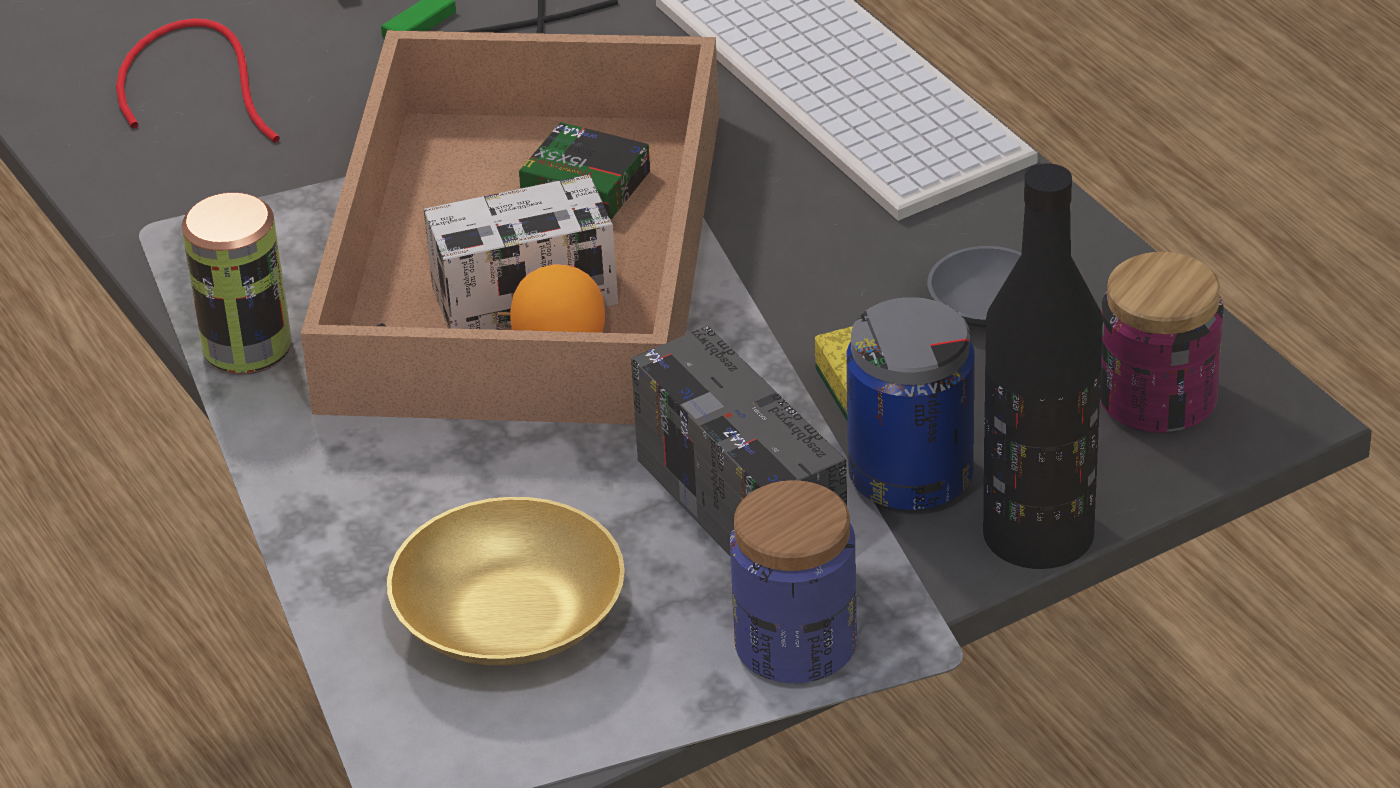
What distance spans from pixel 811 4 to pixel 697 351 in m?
0.556

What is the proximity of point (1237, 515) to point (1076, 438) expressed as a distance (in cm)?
19.3

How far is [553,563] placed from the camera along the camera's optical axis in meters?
2.431

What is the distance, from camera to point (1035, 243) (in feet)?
7.464

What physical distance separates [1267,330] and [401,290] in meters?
1.610

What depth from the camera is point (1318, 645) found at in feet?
11.954

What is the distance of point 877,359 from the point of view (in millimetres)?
2396

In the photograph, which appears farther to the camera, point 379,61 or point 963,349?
point 379,61

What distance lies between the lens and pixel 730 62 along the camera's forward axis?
2.878 meters

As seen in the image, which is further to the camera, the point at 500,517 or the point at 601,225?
the point at 601,225

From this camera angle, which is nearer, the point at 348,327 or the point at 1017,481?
the point at 1017,481

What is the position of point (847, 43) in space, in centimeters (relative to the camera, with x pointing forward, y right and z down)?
(288.2, 11.9, -28.2)

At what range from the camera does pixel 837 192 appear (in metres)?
2.757

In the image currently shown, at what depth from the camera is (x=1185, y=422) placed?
8.248ft

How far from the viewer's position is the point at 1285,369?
8.439ft

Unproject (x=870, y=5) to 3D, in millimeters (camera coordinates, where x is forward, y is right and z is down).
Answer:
(4571, 218, -497)

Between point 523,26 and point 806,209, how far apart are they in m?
0.345
